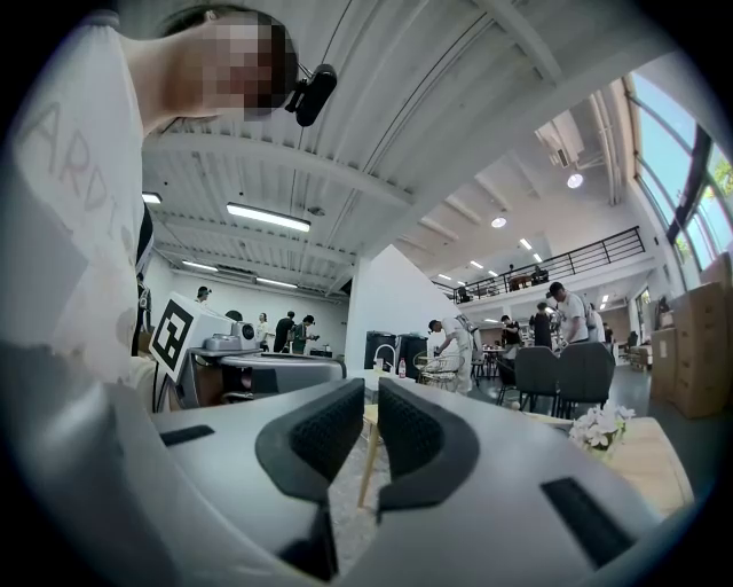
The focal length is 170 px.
The actual distance between the surface at 482,150 and the surface at 375,177 is close to 4 ft.
Looking at the surface at 375,177 and the surface at 365,266, what sits nearer the lens is the surface at 375,177.
Taking depth into account, the surface at 341,173 and the surface at 223,245 are 11 ft apart.
Measured from the camera, the closer of the surface at 474,231 and the surface at 356,138 is the surface at 356,138.
